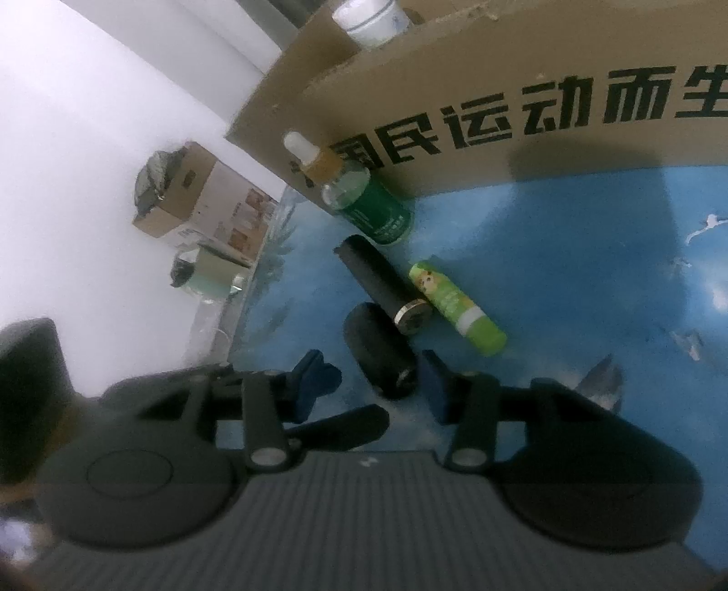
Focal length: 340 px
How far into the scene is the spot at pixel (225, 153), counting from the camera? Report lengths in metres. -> 1.192 m
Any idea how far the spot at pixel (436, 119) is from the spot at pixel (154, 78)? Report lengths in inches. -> 46.5 in
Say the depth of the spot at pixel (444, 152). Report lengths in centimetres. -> 19.0 cm
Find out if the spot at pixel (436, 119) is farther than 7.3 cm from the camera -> yes
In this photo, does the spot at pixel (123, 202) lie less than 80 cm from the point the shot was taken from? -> no
